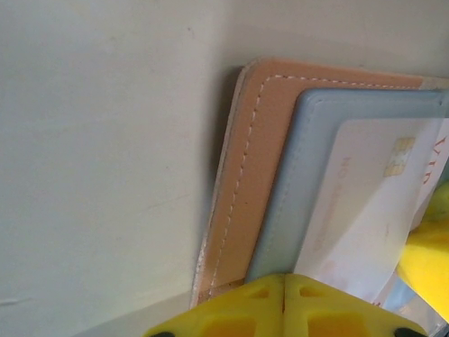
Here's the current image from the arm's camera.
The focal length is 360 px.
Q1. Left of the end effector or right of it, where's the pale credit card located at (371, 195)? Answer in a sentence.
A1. The answer is right.

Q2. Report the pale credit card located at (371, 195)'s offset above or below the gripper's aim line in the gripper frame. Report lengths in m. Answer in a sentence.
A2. Move 0.02 m up.

